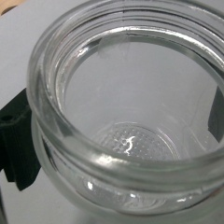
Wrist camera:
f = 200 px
Depth order question: does the spot at pixel column 14, row 91 come after the spot at pixel column 13, row 110 going away from the camera? yes
Need depth of the spot at pixel column 37, row 110 from the camera. Write numbers in words. three inches
Could you figure out which of the spot at pixel column 0, row 84 and the spot at pixel column 62, row 14 is farther away? the spot at pixel column 62, row 14
